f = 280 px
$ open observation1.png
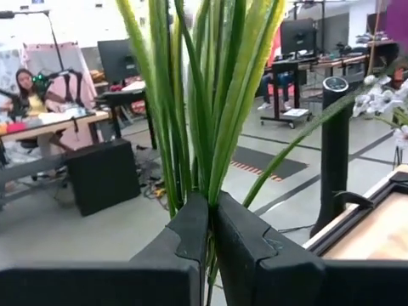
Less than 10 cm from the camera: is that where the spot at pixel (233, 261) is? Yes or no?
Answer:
yes
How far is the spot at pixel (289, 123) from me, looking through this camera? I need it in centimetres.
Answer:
449
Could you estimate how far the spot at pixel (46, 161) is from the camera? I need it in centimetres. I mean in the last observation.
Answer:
241
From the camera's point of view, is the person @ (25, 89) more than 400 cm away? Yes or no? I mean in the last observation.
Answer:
no
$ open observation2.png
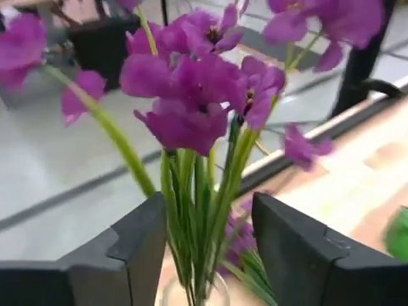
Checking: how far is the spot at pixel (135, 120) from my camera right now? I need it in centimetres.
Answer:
220
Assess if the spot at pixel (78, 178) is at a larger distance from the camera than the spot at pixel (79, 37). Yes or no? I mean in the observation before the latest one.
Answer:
no
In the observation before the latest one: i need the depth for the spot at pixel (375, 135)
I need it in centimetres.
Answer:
357
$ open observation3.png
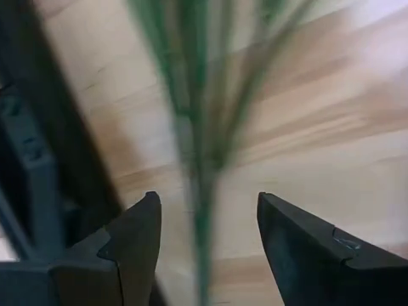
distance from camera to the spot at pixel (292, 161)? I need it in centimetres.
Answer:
11
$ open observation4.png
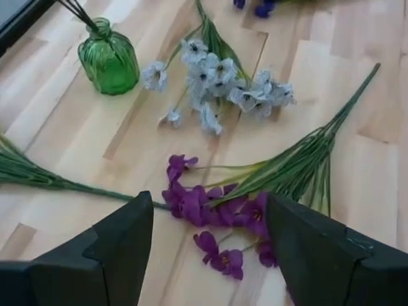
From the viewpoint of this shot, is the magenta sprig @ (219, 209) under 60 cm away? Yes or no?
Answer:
yes
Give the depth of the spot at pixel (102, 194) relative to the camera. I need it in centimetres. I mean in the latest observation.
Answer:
28
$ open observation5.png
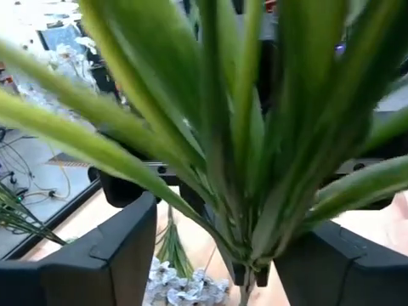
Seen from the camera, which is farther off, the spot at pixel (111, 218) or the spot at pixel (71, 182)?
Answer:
spot at pixel (71, 182)
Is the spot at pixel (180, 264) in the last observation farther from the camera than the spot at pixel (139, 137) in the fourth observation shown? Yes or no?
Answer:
yes
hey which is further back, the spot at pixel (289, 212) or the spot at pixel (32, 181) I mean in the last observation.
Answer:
spot at pixel (32, 181)
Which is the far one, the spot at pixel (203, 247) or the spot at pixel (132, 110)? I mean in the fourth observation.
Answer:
spot at pixel (132, 110)
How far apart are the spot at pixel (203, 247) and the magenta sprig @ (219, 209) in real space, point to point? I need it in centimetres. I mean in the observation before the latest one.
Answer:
4
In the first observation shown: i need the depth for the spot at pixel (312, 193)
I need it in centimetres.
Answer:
248
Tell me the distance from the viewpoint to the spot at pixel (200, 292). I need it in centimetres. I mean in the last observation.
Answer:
32
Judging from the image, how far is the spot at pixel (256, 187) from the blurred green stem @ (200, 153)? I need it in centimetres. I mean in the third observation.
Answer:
3
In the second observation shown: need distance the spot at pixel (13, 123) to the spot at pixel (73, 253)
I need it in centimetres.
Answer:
269
